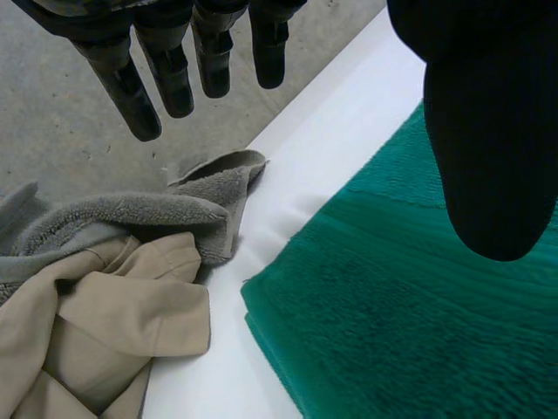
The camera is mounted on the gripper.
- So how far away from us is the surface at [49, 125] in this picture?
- 49.7 cm
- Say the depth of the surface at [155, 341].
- 21.3 cm
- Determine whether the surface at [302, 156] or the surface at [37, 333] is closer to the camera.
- the surface at [37, 333]
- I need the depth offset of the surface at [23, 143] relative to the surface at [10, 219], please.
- 22.0 cm
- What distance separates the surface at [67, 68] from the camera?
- 49.2 cm
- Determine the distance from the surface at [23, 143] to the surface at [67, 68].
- 12.6 cm
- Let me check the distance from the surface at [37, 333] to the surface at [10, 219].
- 11.9 cm
